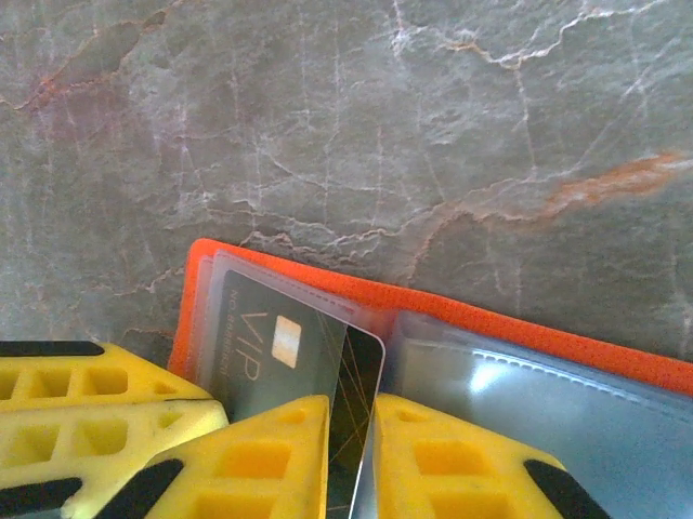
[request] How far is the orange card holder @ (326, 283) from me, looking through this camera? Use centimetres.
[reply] 10.6 cm
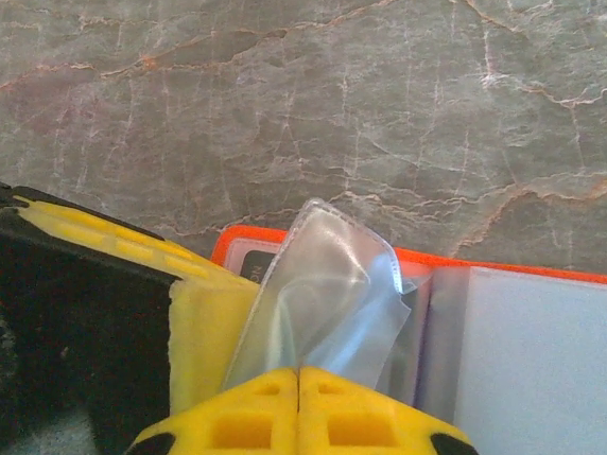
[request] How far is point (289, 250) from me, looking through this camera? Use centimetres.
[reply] 12.0 cm
